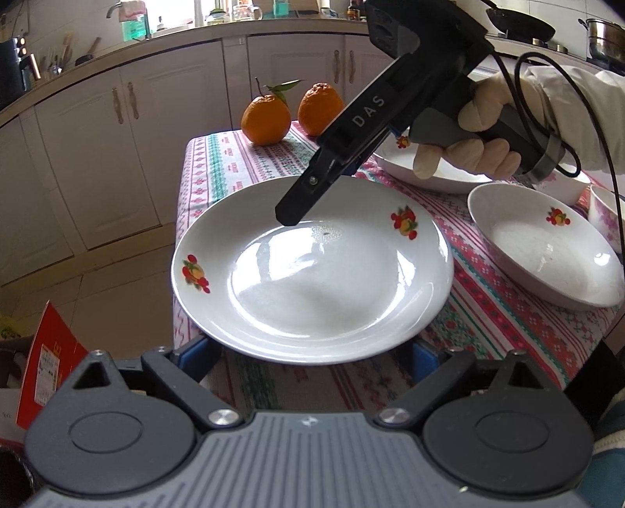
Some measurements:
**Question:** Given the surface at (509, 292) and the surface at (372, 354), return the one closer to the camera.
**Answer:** the surface at (372, 354)

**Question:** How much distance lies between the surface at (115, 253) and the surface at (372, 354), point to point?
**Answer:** about 1.290 m

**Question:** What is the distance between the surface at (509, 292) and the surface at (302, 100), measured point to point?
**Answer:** about 0.400 m

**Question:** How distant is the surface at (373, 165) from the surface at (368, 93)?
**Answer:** about 0.234 m

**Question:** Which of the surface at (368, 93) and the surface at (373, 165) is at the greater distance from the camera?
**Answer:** the surface at (373, 165)

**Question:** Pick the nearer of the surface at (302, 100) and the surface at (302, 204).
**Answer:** the surface at (302, 204)

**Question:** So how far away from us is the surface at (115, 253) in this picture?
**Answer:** about 1.063 m

